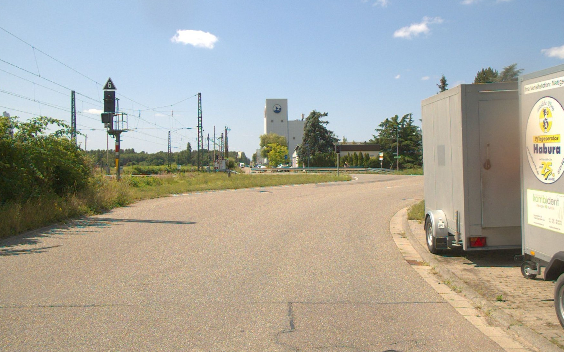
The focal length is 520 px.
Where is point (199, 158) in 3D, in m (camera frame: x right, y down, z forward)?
(-11.75, -2.31, 74.05)

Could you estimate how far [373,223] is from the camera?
12.9m

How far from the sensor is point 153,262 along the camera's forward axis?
26.2 feet

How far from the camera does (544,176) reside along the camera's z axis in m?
5.34

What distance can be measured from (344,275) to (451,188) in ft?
8.27

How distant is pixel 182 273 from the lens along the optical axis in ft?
23.3

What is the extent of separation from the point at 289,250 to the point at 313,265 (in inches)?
52.8

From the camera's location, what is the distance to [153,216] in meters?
13.9

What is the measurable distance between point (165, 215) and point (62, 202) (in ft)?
8.68

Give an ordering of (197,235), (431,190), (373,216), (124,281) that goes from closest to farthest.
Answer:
(124,281) → (431,190) → (197,235) → (373,216)

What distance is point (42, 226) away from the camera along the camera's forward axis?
11.4 meters

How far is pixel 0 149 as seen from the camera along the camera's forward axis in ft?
38.3

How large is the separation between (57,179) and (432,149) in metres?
10.9

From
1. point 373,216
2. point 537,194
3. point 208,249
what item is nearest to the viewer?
point 537,194

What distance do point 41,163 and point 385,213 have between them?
939 centimetres

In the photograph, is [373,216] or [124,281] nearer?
[124,281]

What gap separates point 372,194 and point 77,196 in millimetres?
13327

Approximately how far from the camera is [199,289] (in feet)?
20.8

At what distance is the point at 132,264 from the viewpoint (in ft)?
25.3

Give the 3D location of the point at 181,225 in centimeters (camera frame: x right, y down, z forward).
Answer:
(-238, 110, 1229)

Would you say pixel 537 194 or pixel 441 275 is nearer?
pixel 537 194

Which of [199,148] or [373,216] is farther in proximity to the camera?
[199,148]

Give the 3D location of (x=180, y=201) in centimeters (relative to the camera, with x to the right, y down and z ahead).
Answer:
(-371, 88, 1909)
